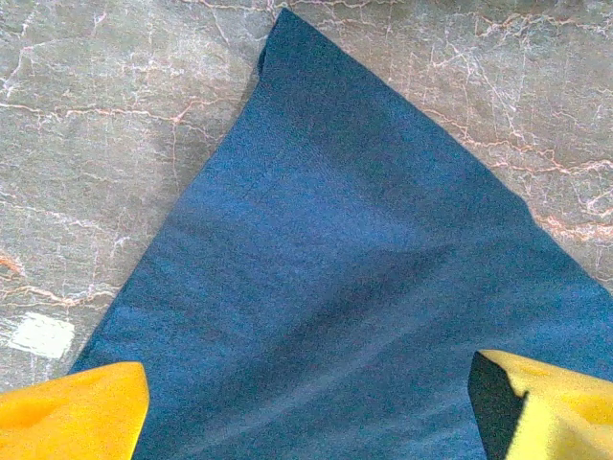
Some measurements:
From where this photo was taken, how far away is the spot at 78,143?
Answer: 136 millimetres.
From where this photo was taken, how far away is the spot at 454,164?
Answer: 172 millimetres.
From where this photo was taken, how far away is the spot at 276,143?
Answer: 150 millimetres.
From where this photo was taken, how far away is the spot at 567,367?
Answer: 227 millimetres.
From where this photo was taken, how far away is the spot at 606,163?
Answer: 205 millimetres.
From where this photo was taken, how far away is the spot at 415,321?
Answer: 191 millimetres.
